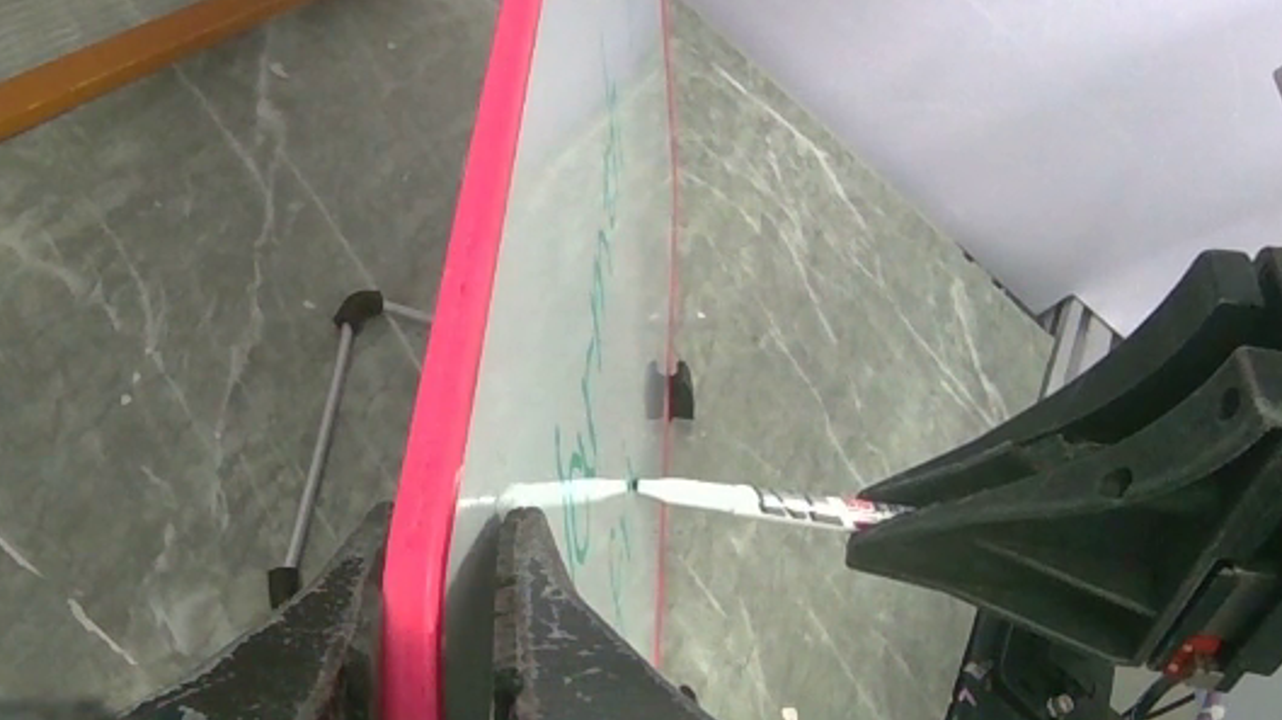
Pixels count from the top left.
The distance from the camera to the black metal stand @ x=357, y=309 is 0.448 m.
